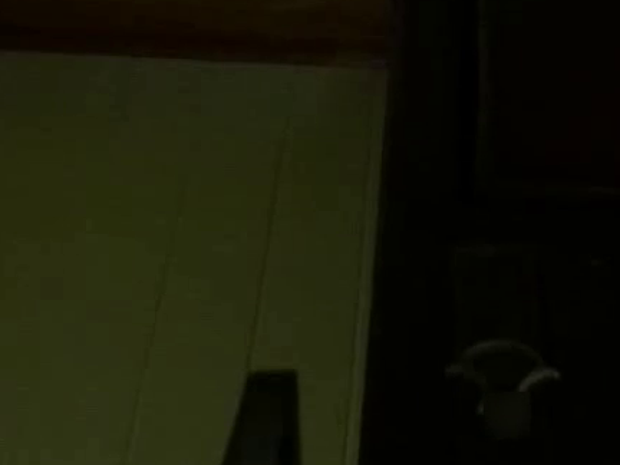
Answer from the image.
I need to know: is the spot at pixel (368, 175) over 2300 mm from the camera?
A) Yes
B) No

B)

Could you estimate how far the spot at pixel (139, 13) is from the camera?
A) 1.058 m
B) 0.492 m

A)

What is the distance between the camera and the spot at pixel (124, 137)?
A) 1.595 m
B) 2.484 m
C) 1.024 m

C)

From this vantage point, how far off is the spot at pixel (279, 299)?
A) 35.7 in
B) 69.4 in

A)

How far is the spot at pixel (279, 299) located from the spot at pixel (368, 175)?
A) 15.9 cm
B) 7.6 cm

A)

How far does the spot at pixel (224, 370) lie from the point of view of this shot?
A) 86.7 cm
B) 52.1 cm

A)

